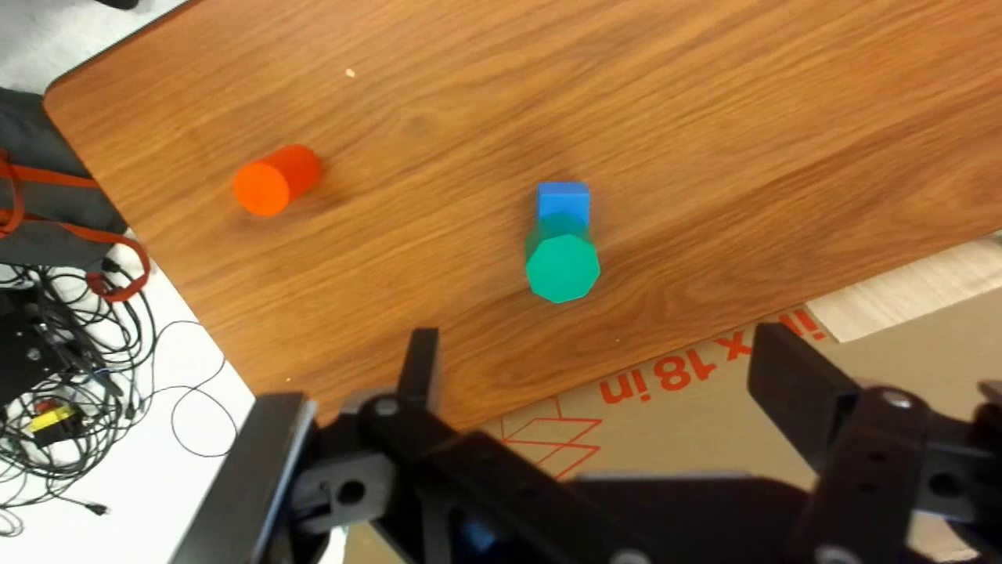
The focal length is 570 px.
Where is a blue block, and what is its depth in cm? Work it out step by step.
Position in the image: (561, 197)
Opposite edges: (538, 201), (589, 204)
Size in the image = sqrt((589 - 538)^2 + (204 - 201)^2) = 51 px
Physical size: about 3.0 cm
Distance = focal length * physical size / size in the image = 570 * 3.0 / 51 = 33.5 cm
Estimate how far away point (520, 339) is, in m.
0.417
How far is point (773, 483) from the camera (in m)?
0.095
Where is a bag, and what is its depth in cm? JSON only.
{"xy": [64, 225], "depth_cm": 106.0}
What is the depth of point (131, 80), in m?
0.356
